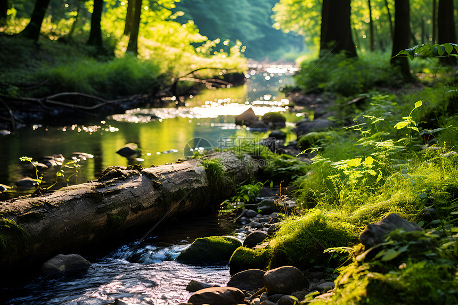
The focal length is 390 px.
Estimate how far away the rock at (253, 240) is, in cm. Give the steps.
Endpoints: (243, 246), (263, 231)
Real size ≈ 25.8 cm
Size in the image = sqrt((263 - 243)^2 + (246 - 231)^2) = 25 px
Distance = focal length * real size / size in the image = 390 * 25.8 / 25 = 402.5 cm
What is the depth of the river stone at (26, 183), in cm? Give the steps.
Endpoints: (15, 182), (38, 182)
Real size ≈ 37.0 cm
Size in the image = 38 - 15 = 23 px
Distance = focal length * real size / size in the image = 390 * 37.0 / 23 = 627.4 cm
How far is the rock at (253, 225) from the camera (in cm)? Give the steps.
Endpoints: (248, 223), (262, 227)
Real size ≈ 18.5 cm
Size in the image = sqrt((262 - 248)^2 + (227 - 223)^2) = 15 px
Distance = focal length * real size / size in the image = 390 * 18.5 / 15 = 481.0 cm
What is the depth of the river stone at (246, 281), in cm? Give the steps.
Endpoints: (228, 281), (263, 285)
Real size ≈ 30.6 cm
Size in the image = sqrt((263 - 228)^2 + (285 - 281)^2) = 35 px
Distance = focal length * real size / size in the image = 390 * 30.6 / 35 = 341.0 cm
